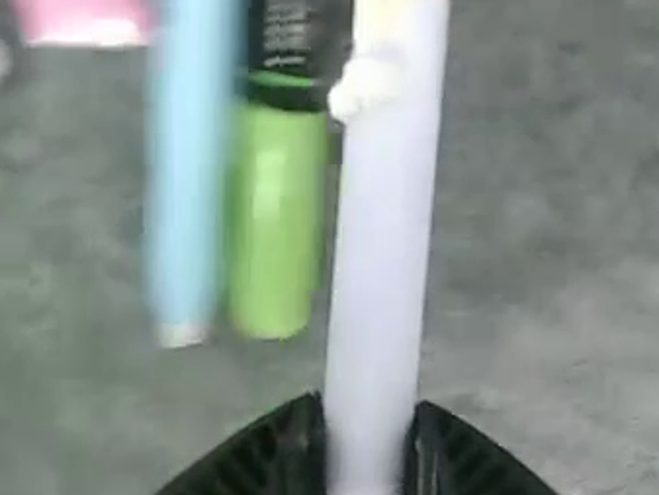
Of pixel 573,486 and the white pen @ 390,194, nearest the camera position is the white pen @ 390,194.
The difference in camera distance, pixel 141,374 minus pixel 243,112, is 3 centimeters.
distance from pixel 149,368 to pixel 243,112 is roughly 6 centimeters
From where the picture was taken, pixel 452,396 is about 17 centimeters away.
Pixel 573,486 and the white pen @ 390,194 are 9 centimeters apart.
Relative to the camera, pixel 311,304 sits at a depth of 16 centimeters.
The distance between the lens and pixel 149,368 is 17 centimeters.
From the lens, pixel 470,317 is about 16 centimeters away.
